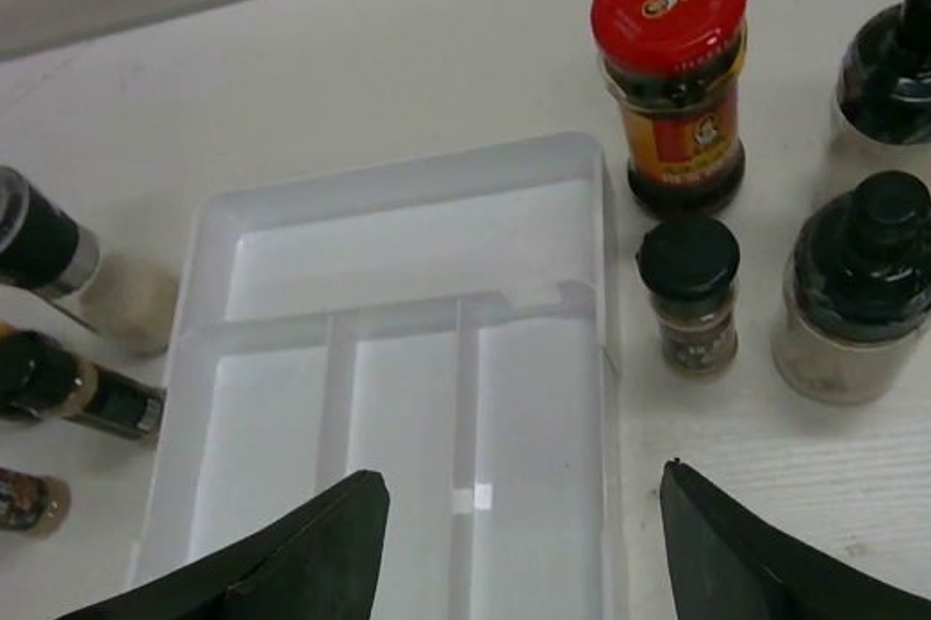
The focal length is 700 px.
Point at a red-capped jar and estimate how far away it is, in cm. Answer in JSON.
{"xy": [667, 16], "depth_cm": 28.9}
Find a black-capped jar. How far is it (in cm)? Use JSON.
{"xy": [691, 253], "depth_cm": 28.6}
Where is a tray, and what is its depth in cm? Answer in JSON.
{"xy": [405, 319], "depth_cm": 41.1}
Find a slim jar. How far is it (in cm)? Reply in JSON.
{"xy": [873, 262], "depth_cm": 25.6}
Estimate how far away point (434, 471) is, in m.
0.40
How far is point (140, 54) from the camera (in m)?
0.59
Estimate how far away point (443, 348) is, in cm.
41.9
